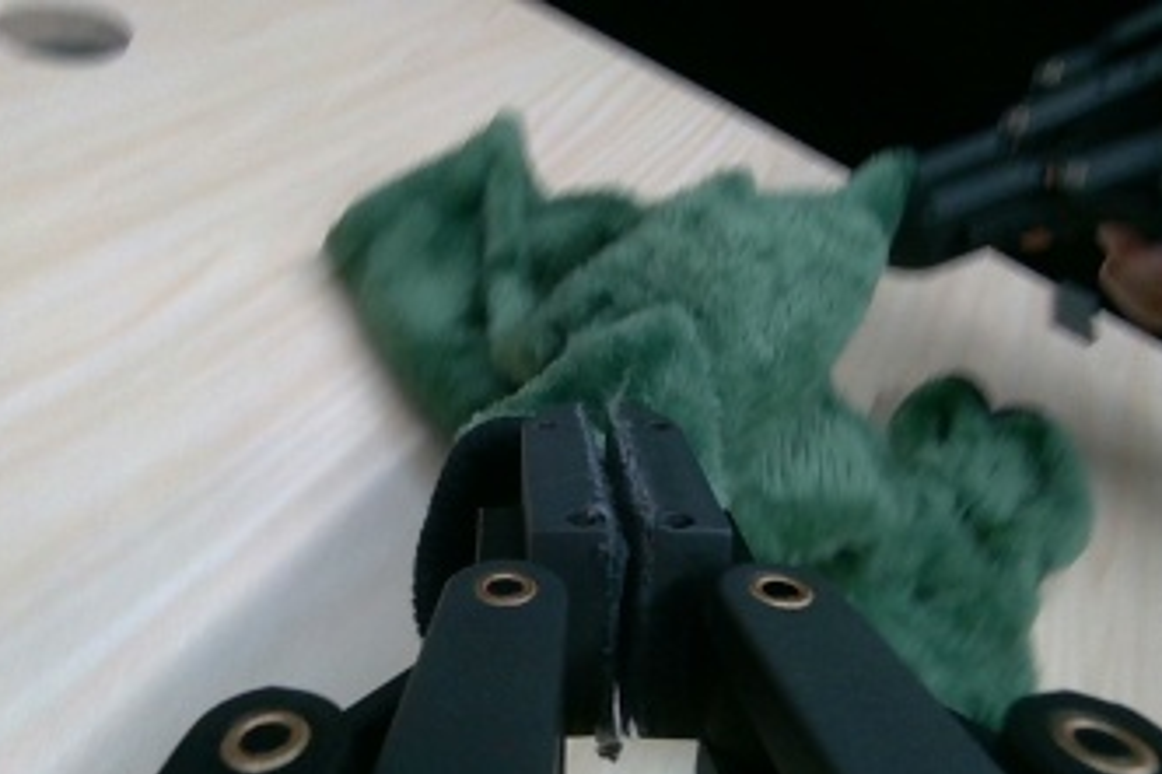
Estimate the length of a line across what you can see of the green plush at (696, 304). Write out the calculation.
True size ≈ 24.7 cm
Edge pixels: (433, 161), (1091, 519)
Size in the image = √((1091 - 433)² + (519 - 161)²) = 749 px
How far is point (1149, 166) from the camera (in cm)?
19.6
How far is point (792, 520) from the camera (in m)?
0.166
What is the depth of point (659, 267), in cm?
15.8
